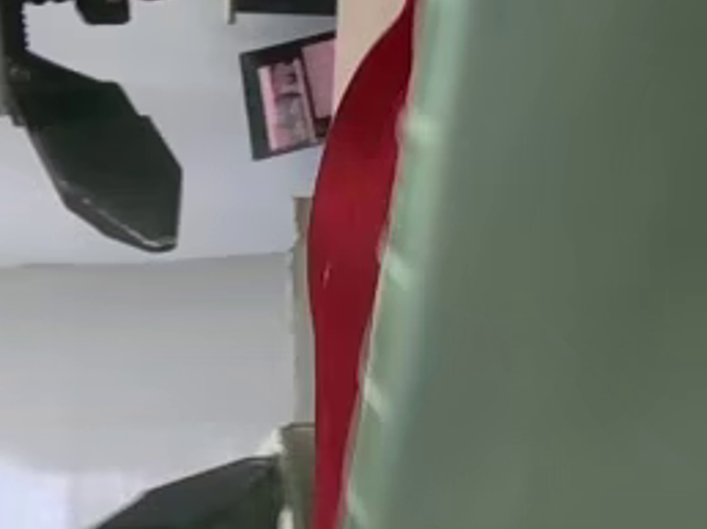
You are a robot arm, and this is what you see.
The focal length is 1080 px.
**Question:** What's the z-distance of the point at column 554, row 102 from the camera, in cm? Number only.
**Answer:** 6.6

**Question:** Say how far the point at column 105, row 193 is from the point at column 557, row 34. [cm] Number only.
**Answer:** 22.5

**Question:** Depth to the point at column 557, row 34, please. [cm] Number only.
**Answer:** 6.4

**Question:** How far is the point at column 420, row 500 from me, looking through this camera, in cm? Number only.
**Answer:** 7.5

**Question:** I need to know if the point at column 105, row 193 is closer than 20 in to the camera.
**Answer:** Yes.

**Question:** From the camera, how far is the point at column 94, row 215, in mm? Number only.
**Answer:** 273

